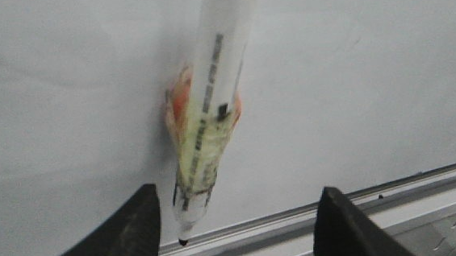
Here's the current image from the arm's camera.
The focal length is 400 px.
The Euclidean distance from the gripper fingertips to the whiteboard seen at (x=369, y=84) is 11 centimeters.
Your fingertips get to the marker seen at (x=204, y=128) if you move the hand 1 centimeter left, 1 centimeter up and 3 centimeters forward.
